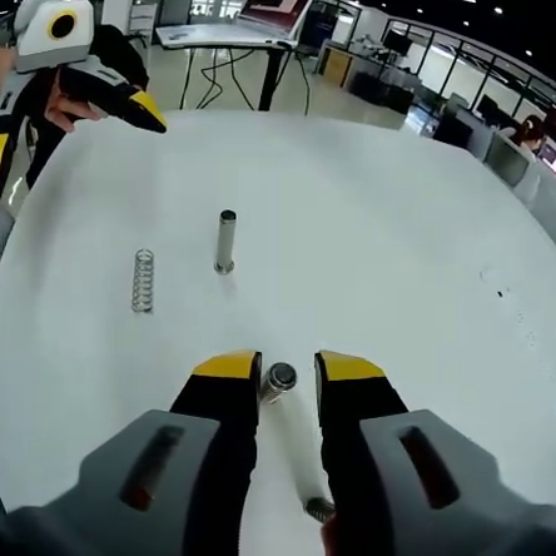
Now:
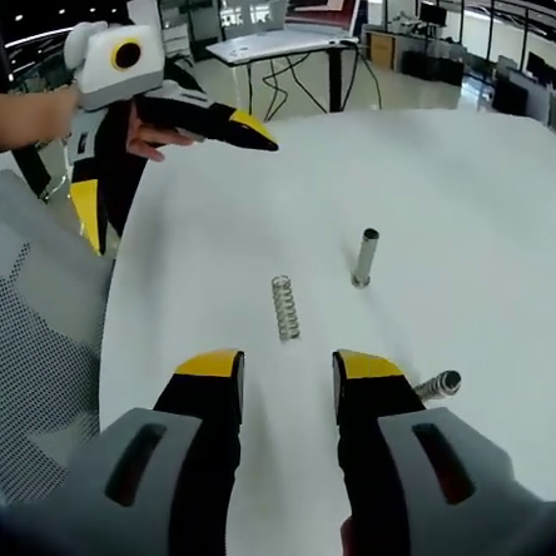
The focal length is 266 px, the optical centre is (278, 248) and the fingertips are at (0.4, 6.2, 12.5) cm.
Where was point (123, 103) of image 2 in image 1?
[49, 70]
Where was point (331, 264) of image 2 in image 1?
[200, 247]
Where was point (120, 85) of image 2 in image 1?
[50, 53]
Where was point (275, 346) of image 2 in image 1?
[130, 317]
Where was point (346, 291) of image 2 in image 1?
[207, 274]
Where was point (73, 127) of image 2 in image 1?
[4, 85]
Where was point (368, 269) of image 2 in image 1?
[230, 254]
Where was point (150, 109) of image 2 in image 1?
[69, 80]
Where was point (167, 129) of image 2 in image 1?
[79, 101]
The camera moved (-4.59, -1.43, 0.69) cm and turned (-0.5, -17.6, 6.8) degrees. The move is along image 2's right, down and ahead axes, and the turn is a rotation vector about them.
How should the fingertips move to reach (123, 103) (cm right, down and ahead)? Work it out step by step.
In image 1: (49, 70)
Lens distortion: too large to triangulate
Depth by eye ≈ 17.0 cm
Right of the camera ≈ -13.0 cm
Down from the camera ≈ -12.1 cm
From the fingertips = (right, down, depth) − fingertips = (-13.0, -12.1, 17.0) − (0.4, 6.2, 12.5) = (-13.4, -18.3, 4.5) cm
Is that point where the fingertips would close? no
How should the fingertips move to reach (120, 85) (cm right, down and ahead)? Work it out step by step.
In image 1: (50, 53)
Lens distortion: too large to triangulate
Depth by eye ≈ 14.9 cm
Right of the camera ≈ -12.1 cm
Down from the camera ≈ -12.5 cm
From the fingertips = (right, down, depth) − fingertips = (-12.1, -12.5, 14.9) − (0.4, 6.2, 12.5) = (-12.5, -18.7, 2.4) cm
Is that point where the fingertips would close? no
